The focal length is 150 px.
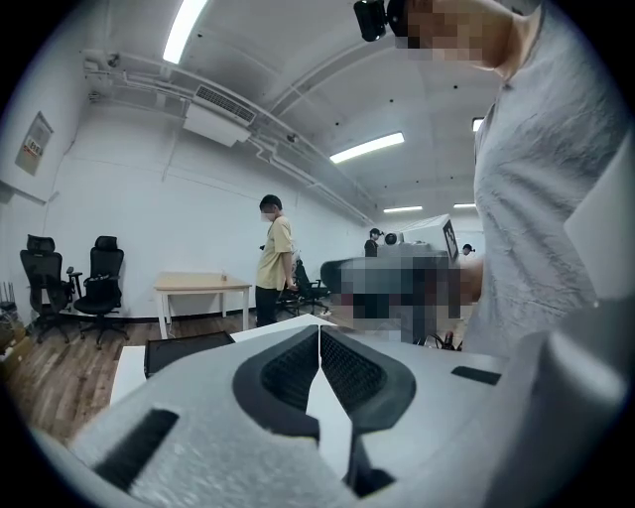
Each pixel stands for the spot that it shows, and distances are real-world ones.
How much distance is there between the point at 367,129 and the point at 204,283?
3.603m

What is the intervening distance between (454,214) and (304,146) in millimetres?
4858

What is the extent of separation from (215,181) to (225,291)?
1.822 meters

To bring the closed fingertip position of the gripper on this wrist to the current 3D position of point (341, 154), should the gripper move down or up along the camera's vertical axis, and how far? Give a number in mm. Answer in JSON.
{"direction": "up", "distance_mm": 1701}

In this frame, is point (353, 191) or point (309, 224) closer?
point (309, 224)

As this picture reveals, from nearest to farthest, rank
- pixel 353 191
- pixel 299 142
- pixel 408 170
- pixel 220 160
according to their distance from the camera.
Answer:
pixel 220 160 < pixel 299 142 < pixel 408 170 < pixel 353 191

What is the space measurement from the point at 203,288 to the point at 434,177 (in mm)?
5512

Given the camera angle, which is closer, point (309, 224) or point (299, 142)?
point (299, 142)

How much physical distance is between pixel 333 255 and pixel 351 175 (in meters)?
2.452

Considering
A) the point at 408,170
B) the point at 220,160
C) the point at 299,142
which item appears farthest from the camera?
the point at 408,170

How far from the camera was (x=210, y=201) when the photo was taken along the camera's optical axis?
1989 mm

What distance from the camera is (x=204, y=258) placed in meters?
1.996

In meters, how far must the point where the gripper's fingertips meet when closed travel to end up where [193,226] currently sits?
2.581

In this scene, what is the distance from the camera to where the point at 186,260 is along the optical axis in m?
1.779

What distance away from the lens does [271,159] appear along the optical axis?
7.498 feet

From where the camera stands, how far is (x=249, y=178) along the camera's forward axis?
2437mm

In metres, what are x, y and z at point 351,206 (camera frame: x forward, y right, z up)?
(4.195, 0.972, 1.441)

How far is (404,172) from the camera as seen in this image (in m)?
3.470

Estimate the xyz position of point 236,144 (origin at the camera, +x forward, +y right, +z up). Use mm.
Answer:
(2145, -1481, 2031)

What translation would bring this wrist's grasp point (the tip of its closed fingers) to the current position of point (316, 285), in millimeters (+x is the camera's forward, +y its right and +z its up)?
(3620, -69, -684)

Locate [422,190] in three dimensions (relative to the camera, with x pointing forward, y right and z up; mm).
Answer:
(3840, 3173, 1999)

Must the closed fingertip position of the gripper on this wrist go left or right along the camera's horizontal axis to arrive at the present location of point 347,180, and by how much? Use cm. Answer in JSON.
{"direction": "right", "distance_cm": 85.2}

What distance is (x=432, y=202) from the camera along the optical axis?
4.267m

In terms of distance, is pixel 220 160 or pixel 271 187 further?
pixel 271 187

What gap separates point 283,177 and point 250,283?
7.595 ft

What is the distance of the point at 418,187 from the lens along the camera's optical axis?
3.896m

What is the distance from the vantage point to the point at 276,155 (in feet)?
7.244
